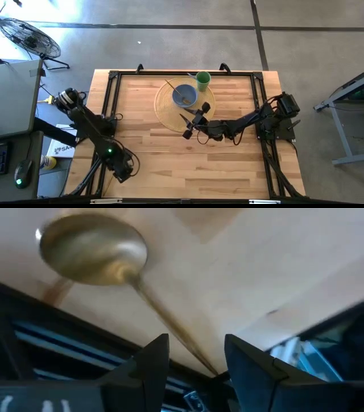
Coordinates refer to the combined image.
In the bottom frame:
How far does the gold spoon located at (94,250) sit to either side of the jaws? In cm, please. 6.3 to the left
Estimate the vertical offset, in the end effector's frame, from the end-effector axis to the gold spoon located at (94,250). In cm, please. 5.3 up
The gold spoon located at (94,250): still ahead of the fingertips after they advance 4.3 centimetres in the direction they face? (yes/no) No.
